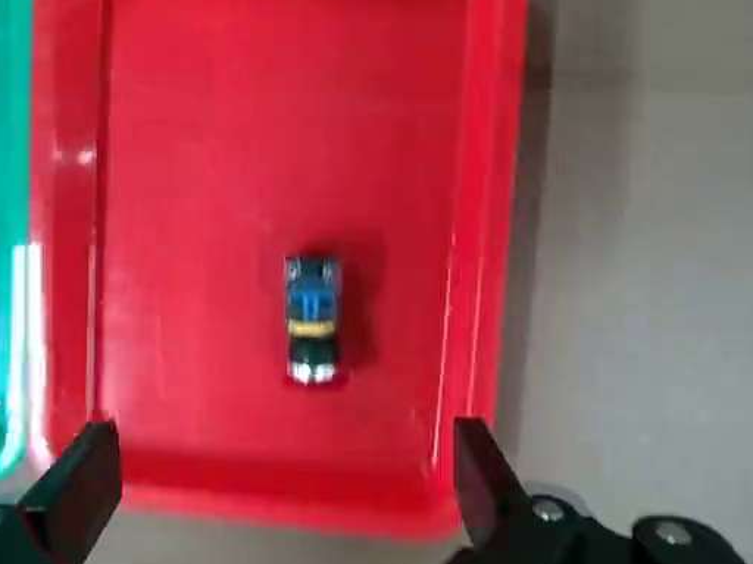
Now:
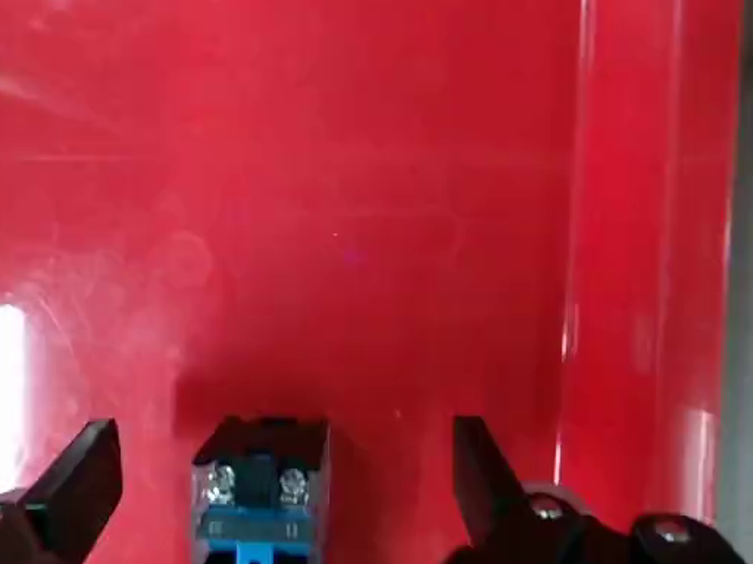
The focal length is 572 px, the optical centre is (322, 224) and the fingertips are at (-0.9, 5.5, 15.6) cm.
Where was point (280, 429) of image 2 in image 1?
[318, 250]
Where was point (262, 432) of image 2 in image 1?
[310, 252]
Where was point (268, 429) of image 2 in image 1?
[313, 251]
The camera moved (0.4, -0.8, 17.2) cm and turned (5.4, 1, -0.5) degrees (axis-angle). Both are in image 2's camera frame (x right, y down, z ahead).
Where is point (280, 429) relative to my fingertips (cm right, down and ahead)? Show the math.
In image 1: (318, 250)
Lens distortion: small
With the camera's turn undone = (318, 250) rotated by (-5.4, -1, 0.5) degrees = (307, 304)
Parallax in y = 304 − 429 = -125 px
Pixels from centre = 304 − 224 = 80 px
Depth = (focal length × move down − pixels from centre × move ahead) / parallax = (572 × (-0.8) − 80 × 17.2) / (-125) = (-457.6 − 1376) / (-125) = -1833.6 / (-125) = 14.7 cm
Right of the camera = (x − centre x) × depth / focal length = (280 − 322) × 14.7 / 572 = -1.1 cm
Down from the camera = (y − centre y) × depth / focal length = (429 − 224) × 14.7 / 572 = 5.3 cm
Offset = (right, down, depth) − fingertips = (-1.1, 5.3, 14.7) − (-0.9, 5.5, 15.6) = (-0.2, -0.2, -0.9) cm
If I closed now, would that point be between the fingertips? yes
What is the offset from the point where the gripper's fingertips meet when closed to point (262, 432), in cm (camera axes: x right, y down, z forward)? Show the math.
In image 1: (310, 252)
Lens distortion: small
With the camera's turn undone = (310, 252) rotated by (-5.4, -1, 0.5) degrees = (299, 306)
Parallax in y = 306 − 432 = -126 px
Pixels from centre = 306 − 224 = 82 px
Depth = (focal length × move down − pixels from centre × move ahead) / parallax = (572 × (-0.8) − 82 × 17.2) / (-126) = (-457.6 − 1410.4) / (-126) = -1868 / (-126) = 14.8 cm
Right of the camera = (x − centre x) × depth / focal length = (262 − 322) × 14.8 / 572 = -1.6 cm
Down from the camera = (y − centre y) × depth / focal length = (432 − 224) × 14.8 / 572 = 5.4 cm
Offset = (right, down, depth) − fingertips = (-1.6, 5.4, 14.8) − (-0.9, 5.5, 15.6) = (-0.7, -0.1, -0.8) cm
If I closed now, would that point be between the fingertips? yes
